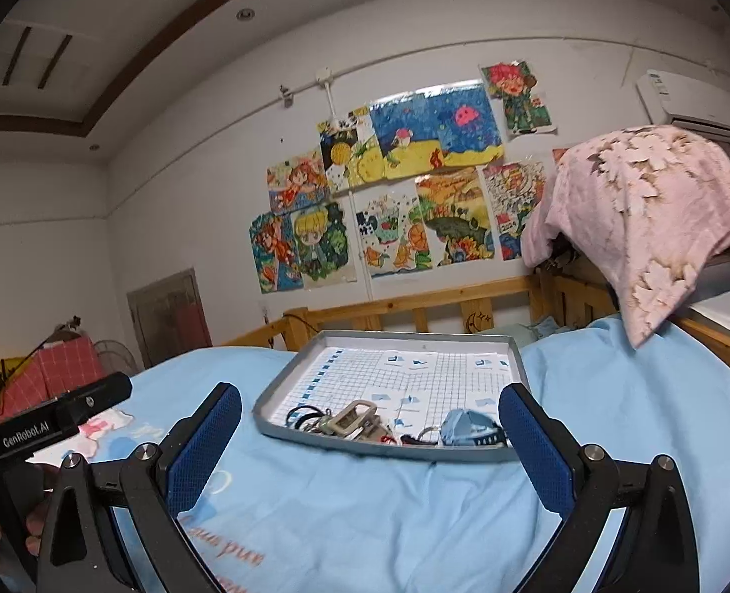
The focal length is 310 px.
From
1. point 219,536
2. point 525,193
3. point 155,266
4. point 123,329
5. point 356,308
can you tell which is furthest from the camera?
point 123,329

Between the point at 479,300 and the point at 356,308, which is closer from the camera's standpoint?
the point at 479,300

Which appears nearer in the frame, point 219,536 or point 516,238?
point 219,536

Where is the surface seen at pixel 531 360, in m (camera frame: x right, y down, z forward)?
(0.242, 0.093, 0.394)

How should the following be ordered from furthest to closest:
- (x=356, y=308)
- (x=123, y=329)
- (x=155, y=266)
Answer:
(x=123, y=329), (x=155, y=266), (x=356, y=308)

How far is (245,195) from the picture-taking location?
1389 millimetres

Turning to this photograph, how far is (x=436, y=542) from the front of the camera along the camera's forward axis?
18.7 centimetres

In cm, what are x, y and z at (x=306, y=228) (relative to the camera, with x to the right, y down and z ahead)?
(-25.6, -29.9, 131.3)

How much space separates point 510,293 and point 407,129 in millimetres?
761

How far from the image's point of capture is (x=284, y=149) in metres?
1.286

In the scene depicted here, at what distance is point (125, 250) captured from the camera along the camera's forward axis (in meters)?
1.824

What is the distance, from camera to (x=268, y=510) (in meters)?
0.253

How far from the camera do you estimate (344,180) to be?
4.022 ft

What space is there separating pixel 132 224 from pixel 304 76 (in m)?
1.616

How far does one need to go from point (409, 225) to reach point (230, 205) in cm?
92.0

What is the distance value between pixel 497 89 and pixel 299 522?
142.6 centimetres

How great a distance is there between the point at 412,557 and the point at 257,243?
4.681 ft

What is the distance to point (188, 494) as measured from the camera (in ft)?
0.201

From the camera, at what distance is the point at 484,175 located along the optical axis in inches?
41.60

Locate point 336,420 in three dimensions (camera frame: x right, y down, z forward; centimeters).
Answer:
(-3.4, 14.7, 34.3)

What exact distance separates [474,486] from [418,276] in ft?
3.301

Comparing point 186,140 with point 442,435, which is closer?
point 442,435

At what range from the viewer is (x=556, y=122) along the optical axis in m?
0.917
